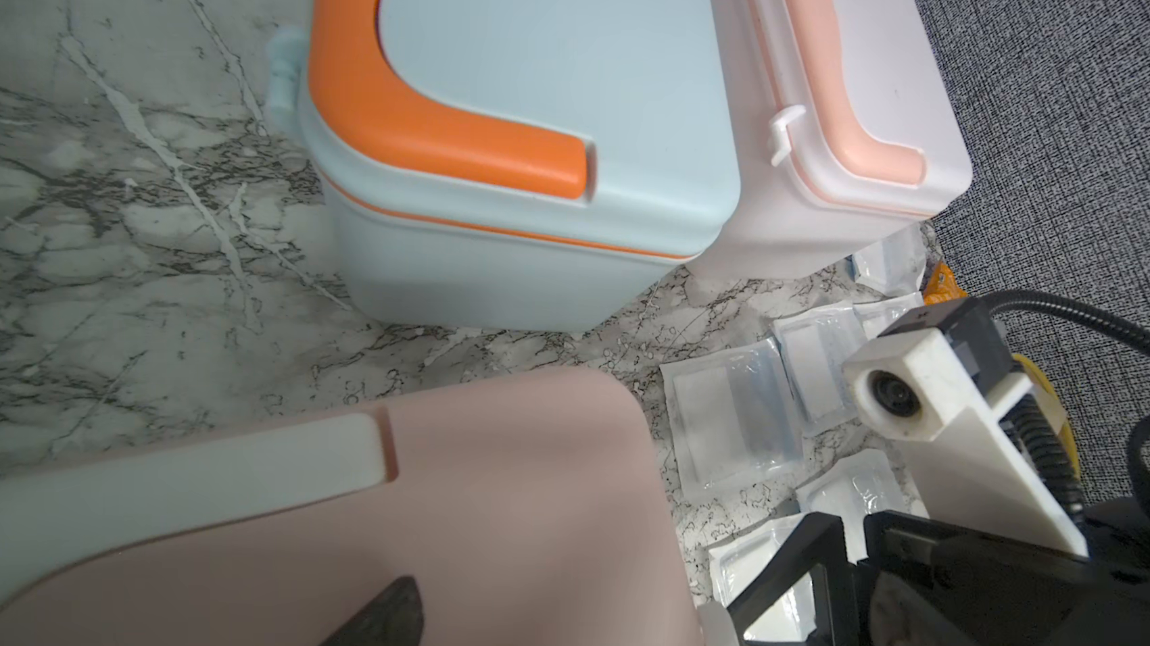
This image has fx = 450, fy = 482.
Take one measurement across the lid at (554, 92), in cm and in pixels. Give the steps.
Actual size ≈ 14.3 cm
Edge pixels: (310, 92), (724, 92)
Apparent size = 724 - 310 = 414 px
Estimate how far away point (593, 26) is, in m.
0.161
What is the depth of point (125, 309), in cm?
19.7
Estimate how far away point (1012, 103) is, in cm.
57.4
